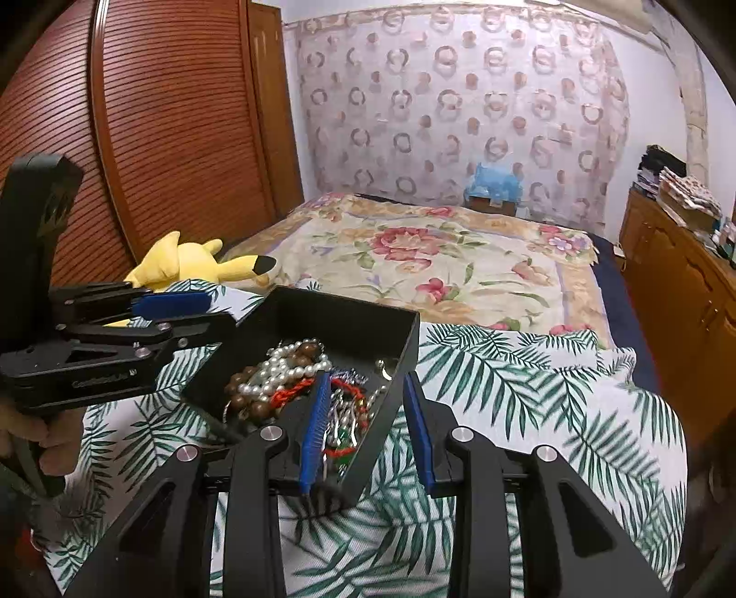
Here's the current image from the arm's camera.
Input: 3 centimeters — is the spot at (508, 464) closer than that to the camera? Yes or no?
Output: no
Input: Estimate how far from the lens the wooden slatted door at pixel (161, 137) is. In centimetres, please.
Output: Its depth is about 64.8 centimeters.
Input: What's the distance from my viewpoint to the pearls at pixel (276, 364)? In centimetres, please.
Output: It's 19.7 centimeters away.
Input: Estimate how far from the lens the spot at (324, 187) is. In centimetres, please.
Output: 217.1 centimeters.
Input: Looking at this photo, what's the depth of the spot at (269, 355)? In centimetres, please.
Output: Roughly 24.2 centimeters.
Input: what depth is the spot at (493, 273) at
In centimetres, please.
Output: 82.6 centimeters, roughly.
